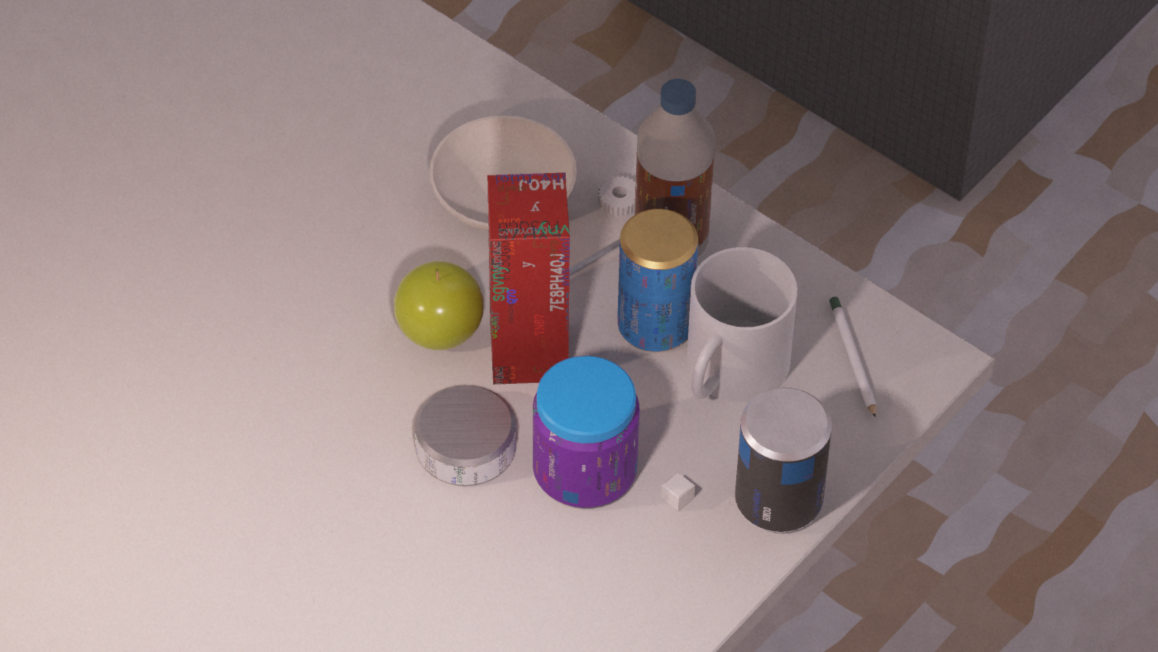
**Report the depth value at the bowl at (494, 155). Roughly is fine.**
3.0 metres.

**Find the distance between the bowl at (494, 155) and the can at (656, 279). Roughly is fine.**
0.3 metres.

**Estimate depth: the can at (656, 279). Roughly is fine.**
2.8 metres.

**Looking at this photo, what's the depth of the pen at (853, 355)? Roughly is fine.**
2.9 metres.

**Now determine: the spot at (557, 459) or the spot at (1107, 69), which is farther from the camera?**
The spot at (1107, 69).

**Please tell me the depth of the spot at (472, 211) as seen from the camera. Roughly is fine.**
3.0 metres.

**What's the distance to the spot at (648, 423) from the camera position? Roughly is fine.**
2.8 metres.

